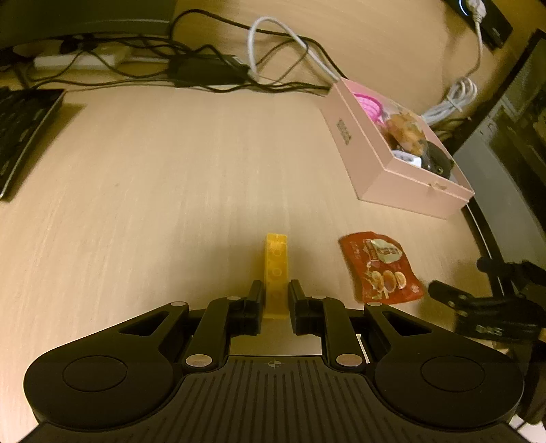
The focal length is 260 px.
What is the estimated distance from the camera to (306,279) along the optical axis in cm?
20.0

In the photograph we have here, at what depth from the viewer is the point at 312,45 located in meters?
0.336

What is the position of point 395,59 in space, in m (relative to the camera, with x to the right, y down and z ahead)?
(0.216, -0.296, 0.346)

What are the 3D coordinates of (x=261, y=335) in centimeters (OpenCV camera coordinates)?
(-0.8, 7.2, 16.1)

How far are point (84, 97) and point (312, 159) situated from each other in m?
0.300

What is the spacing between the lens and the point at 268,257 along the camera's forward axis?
0.171m

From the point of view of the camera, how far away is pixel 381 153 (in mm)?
248

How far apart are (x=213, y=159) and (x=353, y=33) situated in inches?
12.52

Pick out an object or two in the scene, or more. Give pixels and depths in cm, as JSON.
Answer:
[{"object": "counter", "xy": [170, 170], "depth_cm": 21.3}, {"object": "red packet", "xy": [382, 269], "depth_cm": 21.1}, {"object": "yellow block", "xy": [275, 269], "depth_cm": 16.4}, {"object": "pink box", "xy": [403, 177], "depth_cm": 25.2}]

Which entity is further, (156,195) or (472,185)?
(472,185)

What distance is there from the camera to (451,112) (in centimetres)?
37.8

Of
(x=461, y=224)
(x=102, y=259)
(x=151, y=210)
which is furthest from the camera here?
(x=461, y=224)

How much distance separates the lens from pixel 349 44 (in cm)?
33.3

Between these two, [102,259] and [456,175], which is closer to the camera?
[102,259]

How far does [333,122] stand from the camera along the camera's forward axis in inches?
13.45

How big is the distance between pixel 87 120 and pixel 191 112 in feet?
0.411

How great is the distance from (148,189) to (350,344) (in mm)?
189

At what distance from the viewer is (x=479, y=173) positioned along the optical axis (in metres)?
0.355
